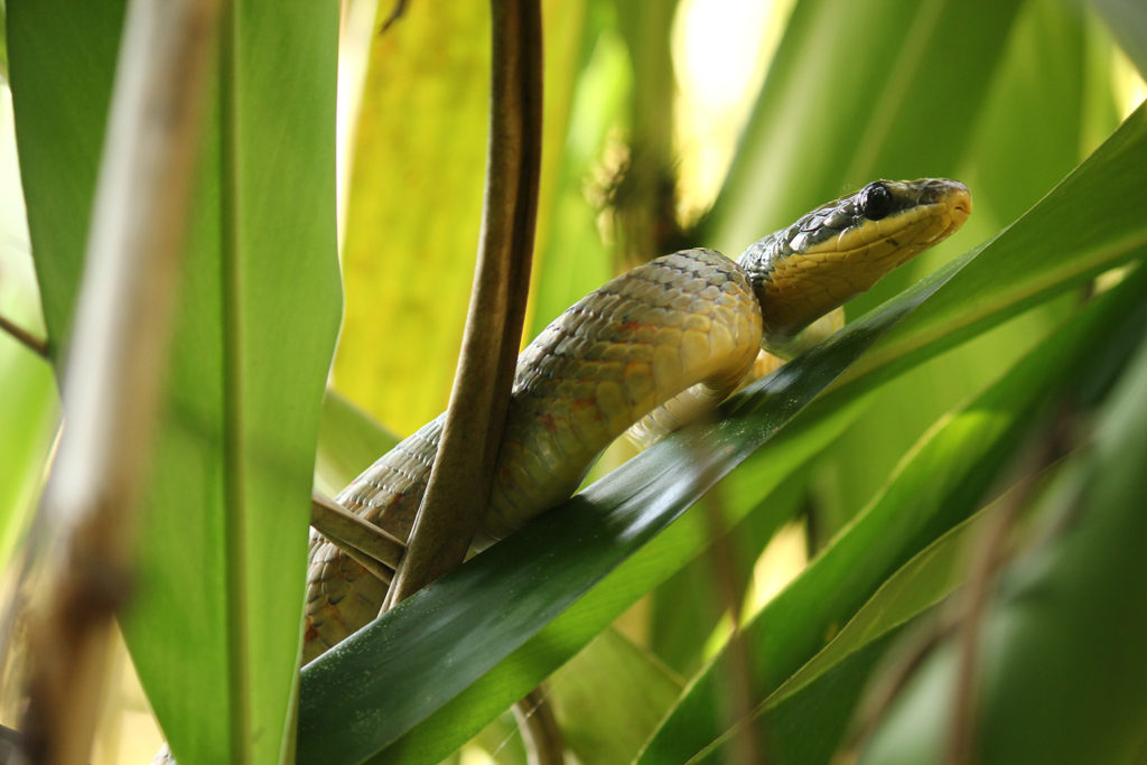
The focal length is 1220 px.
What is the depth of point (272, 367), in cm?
20.9
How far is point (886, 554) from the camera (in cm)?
27.7
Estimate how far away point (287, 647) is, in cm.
20.4
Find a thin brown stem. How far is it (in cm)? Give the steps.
Pixel: (356, 537)
Edge pixels: (311, 503), (397, 567)
Span in pixels = √((397 - 311)² + (567 - 503)²) = 107 px
Real span ≈ 2.1 cm
Distance = focal length · real span / span in pixels = 1220 · 2.1 / 107 = 23.9 cm
